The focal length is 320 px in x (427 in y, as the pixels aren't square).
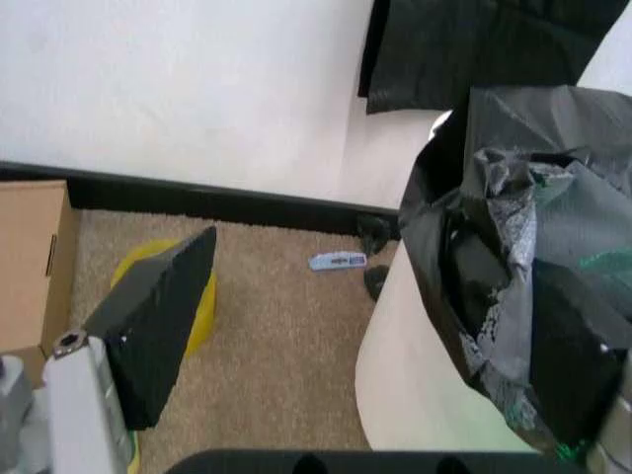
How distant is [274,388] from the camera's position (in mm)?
407

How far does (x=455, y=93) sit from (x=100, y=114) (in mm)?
477

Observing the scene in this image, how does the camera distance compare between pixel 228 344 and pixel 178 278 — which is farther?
pixel 228 344

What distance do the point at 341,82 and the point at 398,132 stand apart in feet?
0.380

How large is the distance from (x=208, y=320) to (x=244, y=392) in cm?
8.2

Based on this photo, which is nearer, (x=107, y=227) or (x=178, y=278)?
(x=178, y=278)

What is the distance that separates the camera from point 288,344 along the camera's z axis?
446mm

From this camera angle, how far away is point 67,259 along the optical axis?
0.397m

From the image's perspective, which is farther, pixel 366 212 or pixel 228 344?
pixel 366 212

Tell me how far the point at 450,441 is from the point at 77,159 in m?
0.522

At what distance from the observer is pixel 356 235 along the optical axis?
0.585 metres

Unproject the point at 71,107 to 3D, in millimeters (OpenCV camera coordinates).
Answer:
(-308, -125, 399)

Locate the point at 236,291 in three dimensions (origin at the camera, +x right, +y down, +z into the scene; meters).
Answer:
(-0.115, 0.057, 0.467)

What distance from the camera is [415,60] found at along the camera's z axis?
1.308 feet

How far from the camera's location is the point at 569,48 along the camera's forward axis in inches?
16.38

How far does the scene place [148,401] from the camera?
3.13 inches

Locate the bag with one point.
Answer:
(513, 248)

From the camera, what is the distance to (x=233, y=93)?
0.421 metres
